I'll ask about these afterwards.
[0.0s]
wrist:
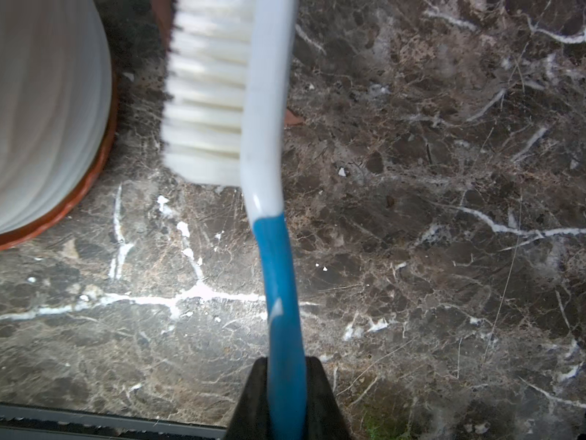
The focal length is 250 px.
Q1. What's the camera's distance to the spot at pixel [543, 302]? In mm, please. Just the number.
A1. 254

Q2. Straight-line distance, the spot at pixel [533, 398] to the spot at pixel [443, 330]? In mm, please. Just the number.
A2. 132

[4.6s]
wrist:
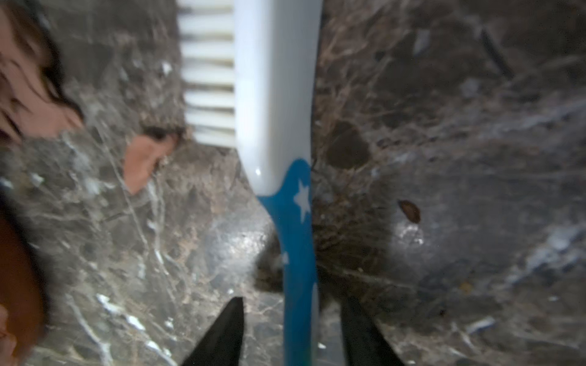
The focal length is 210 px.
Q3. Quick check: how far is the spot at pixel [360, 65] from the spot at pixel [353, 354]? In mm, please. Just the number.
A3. 98

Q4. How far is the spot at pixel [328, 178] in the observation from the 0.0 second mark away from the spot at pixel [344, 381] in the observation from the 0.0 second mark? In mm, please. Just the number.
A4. 175

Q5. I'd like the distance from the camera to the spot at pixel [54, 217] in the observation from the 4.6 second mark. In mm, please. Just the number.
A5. 126

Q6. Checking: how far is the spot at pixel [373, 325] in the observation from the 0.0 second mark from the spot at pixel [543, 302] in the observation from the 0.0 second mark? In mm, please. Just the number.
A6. 179

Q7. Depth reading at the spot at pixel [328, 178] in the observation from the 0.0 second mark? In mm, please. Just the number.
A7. 211

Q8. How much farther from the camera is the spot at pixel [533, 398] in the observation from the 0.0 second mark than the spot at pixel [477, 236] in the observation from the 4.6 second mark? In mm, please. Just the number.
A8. 185

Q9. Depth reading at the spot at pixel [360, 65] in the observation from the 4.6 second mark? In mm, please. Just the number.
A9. 71

